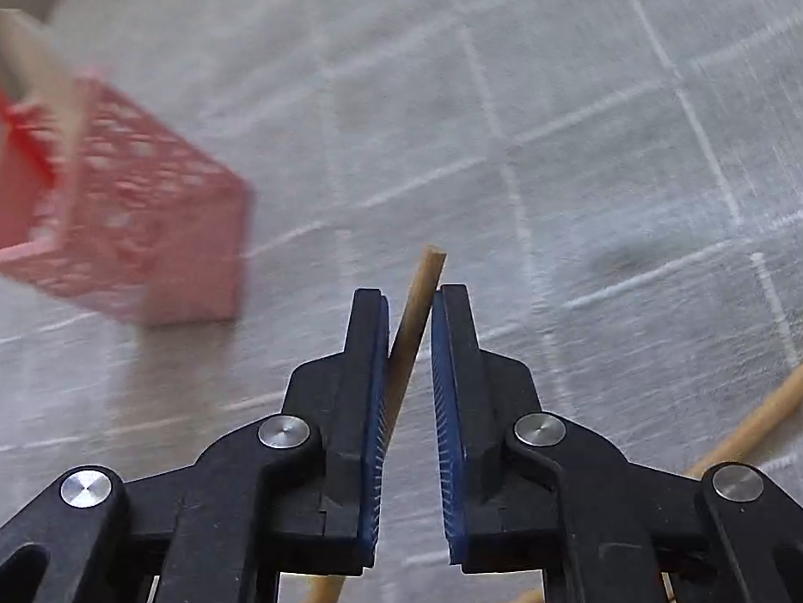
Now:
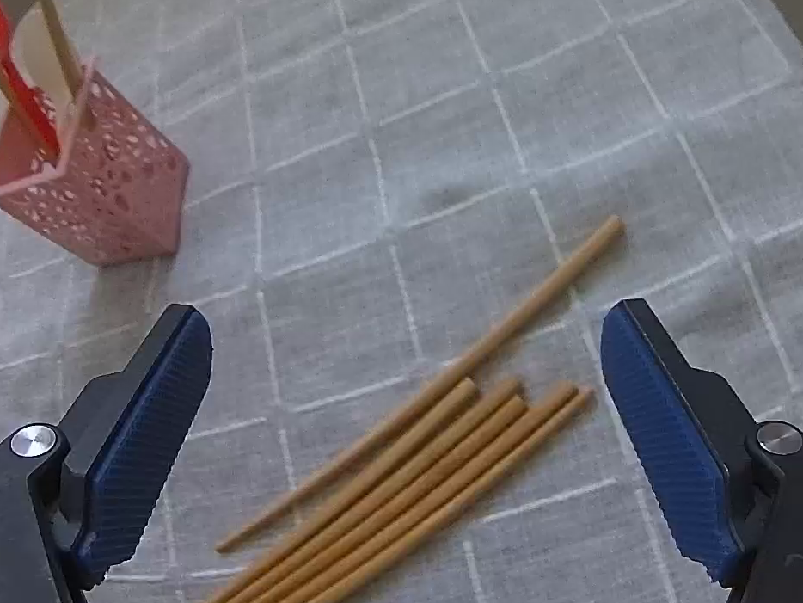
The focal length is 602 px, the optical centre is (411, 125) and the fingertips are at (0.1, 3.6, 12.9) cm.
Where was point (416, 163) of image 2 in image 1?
[576, 204]
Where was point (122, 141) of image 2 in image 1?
[147, 173]
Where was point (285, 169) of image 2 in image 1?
[384, 207]
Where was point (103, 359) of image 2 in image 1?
[144, 456]
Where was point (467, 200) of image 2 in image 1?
[657, 267]
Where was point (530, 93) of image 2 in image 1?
[733, 98]
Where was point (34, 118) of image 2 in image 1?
[30, 149]
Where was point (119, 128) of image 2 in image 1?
[146, 154]
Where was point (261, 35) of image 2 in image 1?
[340, 14]
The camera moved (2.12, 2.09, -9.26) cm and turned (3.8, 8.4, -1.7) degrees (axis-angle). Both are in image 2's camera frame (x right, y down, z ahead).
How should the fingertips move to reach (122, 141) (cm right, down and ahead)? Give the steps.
Same point in image 1: (147, 173)
Lens distortion: too large to triangulate
Depth ≈ 28.1 cm
Right of the camera ≈ -14.7 cm
Down from the camera ≈ 0.8 cm
Offset = (right, down, depth) - fingertips = (-14.7, 0.8, 28.1) - (0.1, 3.6, 12.9) = (-14.8, -2.8, 15.2) cm
If I closed now, would that point be between the fingertips? no
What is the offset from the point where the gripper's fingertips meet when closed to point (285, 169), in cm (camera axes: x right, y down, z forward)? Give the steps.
Same point in image 1: (384, 207)
Lens distortion: small
With the camera's turn undone = (384, 207) rotated by (-3.8, -8.4, 1.7) degrees = (290, 248)
Disparity in y = 248 - 169 = 79 px
Pixels from centre = 248 - 125 = 123 px
Depth = (focal length · move down - pixels from centre · move ahead) / disparity = (602 · 2.09 - 123 · (-9.26)) / 79 = (1258.18 - (-1138.98)) / 79 = 2397.16 / 79 = 30.3 cm
Right of the camera ≈ -6.5 cm
Down from the camera ≈ 2.3 cm
Offset = (right, down, depth) - fingertips = (-6.5, 2.3, 30.3) - (0.1, 3.6, 12.9) = (-6.6, -1.3, 17.4) cm
If I closed now, would that point be between the fingertips? no
